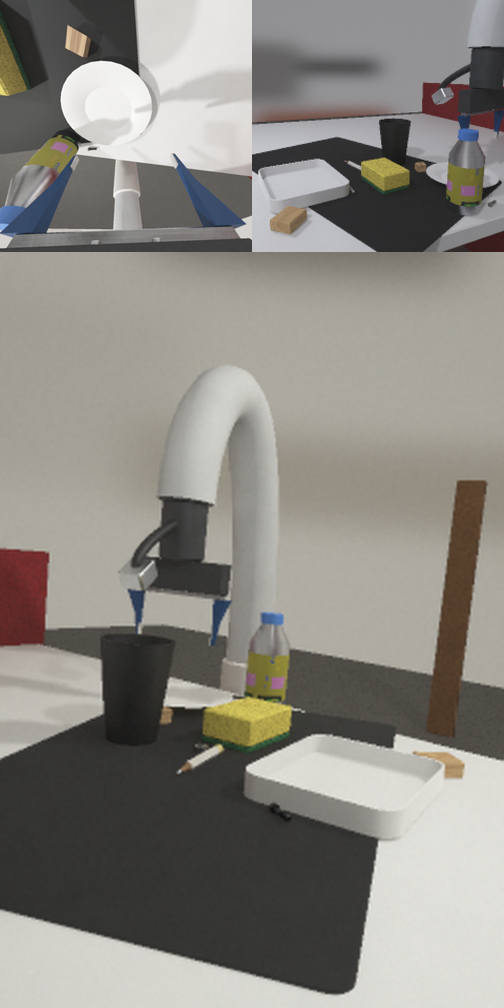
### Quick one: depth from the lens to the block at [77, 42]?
10.4 cm

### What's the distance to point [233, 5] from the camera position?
10.4 cm

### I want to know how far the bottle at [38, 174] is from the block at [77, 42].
16.0 cm

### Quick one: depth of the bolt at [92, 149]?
21.2 cm

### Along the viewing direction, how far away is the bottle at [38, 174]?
11.6 cm

